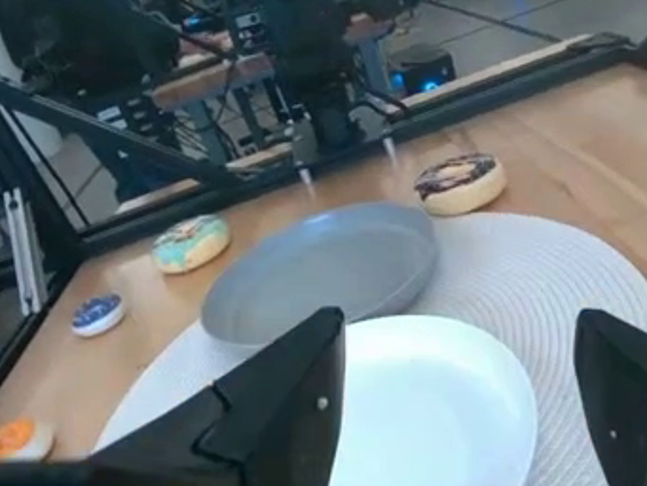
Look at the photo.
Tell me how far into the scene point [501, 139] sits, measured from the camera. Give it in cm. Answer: 64.1
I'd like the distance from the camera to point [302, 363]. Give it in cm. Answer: 8.2
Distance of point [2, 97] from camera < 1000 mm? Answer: yes
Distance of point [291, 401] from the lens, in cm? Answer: 7.3
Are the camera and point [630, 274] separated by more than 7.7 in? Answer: yes
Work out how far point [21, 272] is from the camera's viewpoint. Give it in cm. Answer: 71.1
